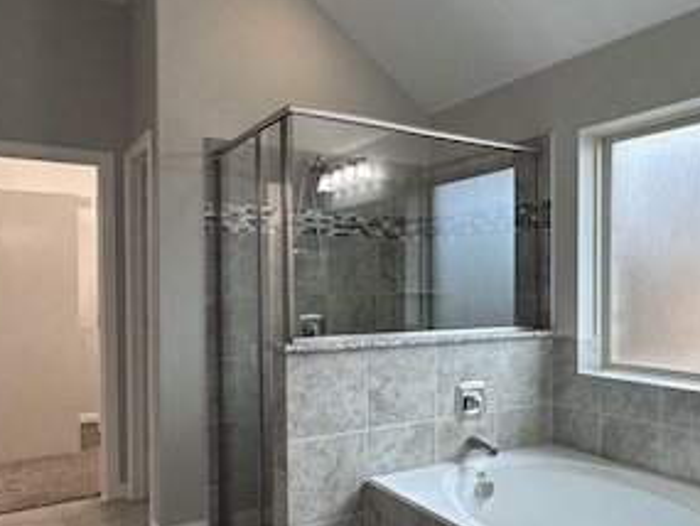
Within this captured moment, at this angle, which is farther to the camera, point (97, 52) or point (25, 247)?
point (25, 247)

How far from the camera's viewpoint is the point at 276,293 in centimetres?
277

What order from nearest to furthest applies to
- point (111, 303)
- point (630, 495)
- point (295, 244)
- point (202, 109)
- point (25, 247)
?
point (630, 495)
point (295, 244)
point (202, 109)
point (111, 303)
point (25, 247)

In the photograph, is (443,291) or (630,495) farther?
(443,291)

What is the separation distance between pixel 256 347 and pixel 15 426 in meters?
2.83

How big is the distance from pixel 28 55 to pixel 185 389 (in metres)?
2.04

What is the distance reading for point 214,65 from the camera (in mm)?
3409

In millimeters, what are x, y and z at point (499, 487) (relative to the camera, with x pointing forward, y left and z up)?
(2500, -621, -919)

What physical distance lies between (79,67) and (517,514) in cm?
337

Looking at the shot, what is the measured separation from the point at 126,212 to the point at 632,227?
109 inches

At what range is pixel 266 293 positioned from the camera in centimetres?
290

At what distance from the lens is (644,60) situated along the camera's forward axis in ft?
8.09

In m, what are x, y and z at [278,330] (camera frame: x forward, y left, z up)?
(2.69, 0.26, -0.28)

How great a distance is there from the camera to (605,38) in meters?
2.61

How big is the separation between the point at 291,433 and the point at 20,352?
341 cm

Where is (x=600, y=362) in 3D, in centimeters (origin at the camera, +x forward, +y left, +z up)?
(280, -117, -47)

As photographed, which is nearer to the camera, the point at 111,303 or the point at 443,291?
the point at 443,291

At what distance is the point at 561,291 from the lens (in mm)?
2891

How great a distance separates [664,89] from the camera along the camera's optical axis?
93.8 inches

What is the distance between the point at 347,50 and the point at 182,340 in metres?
1.79

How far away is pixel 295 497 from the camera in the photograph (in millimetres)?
2395

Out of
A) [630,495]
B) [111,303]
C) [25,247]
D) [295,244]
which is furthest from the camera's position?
[25,247]

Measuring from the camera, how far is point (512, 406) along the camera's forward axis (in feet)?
9.19
